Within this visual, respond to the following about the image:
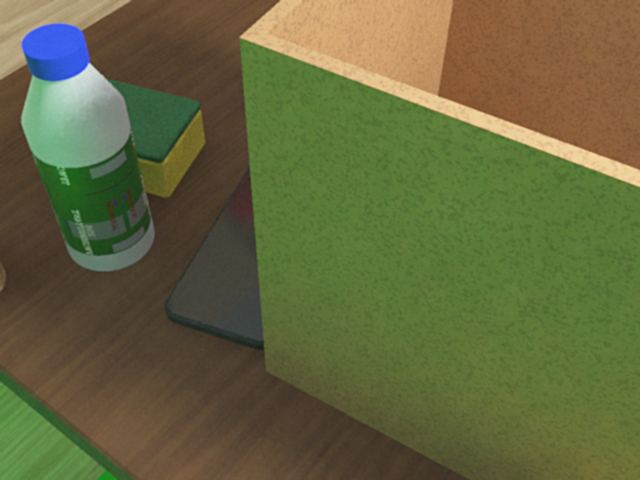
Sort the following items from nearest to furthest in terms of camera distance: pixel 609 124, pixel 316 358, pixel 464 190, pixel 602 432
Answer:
pixel 464 190
pixel 602 432
pixel 316 358
pixel 609 124

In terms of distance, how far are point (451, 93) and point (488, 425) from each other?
0.22m

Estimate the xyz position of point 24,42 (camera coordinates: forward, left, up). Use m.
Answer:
(0.382, 0.145, 0.097)

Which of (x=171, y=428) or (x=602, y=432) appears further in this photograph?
(x=171, y=428)

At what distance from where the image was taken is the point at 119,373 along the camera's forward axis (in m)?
0.43

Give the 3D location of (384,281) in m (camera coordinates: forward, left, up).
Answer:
(0.318, -0.026, -0.017)

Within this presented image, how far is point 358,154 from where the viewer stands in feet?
0.90

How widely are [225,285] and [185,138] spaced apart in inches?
4.50

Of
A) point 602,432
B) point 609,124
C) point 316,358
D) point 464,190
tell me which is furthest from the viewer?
point 609,124

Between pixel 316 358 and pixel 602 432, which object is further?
pixel 316 358

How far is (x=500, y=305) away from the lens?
289 mm

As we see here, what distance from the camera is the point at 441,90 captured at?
0.49m

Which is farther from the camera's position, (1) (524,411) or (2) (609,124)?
(2) (609,124)

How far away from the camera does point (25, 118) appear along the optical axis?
1.328ft

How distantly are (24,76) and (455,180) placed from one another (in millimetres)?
451

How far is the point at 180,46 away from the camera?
62.8cm

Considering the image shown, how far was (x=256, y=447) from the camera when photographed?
1.325 ft

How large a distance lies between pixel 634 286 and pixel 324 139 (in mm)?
115

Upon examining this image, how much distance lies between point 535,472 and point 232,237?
0.750 feet

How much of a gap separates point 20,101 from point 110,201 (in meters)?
0.20

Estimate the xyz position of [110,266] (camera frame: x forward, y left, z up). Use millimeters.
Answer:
(475, 128, -16)

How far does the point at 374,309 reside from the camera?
0.34 m

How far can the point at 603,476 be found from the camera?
329 millimetres
